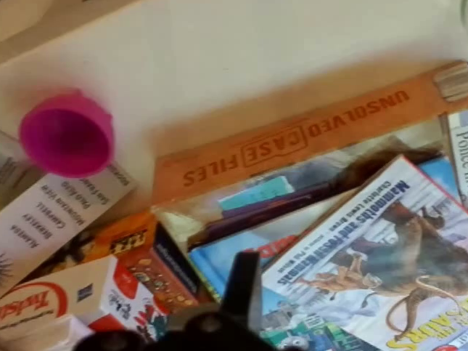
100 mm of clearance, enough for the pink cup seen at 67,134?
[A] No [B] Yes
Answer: B
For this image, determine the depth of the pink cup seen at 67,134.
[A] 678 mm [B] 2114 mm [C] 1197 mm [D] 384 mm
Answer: D
